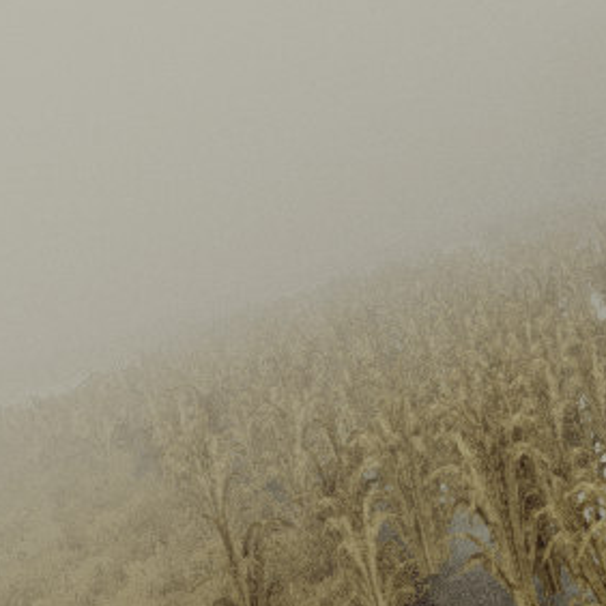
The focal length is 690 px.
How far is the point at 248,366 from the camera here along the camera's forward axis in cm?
1704

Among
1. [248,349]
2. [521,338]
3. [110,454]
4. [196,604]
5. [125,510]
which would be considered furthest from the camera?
[248,349]

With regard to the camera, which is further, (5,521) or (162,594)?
(5,521)

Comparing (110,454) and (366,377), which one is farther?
(110,454)

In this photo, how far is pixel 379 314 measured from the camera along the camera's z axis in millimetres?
21506

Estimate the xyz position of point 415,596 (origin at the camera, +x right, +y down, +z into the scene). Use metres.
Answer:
(1.29, 2.98, 7.92)

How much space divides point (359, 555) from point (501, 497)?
58.7 inches

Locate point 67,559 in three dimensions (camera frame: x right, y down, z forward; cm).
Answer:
(-353, 384, 1281)

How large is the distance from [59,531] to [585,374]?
9.02m

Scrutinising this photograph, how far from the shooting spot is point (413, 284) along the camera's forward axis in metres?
25.2

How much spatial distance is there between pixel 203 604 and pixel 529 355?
18.9 ft

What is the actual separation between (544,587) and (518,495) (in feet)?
2.90

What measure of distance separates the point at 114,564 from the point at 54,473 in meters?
7.98

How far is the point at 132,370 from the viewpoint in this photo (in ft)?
76.9

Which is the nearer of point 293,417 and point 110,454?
point 293,417

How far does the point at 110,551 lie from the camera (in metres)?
11.2

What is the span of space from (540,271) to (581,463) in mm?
13293

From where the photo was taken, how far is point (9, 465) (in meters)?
21.4

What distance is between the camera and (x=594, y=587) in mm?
5519

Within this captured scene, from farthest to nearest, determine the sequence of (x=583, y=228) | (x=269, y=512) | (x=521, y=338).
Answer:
(x=583, y=228), (x=269, y=512), (x=521, y=338)
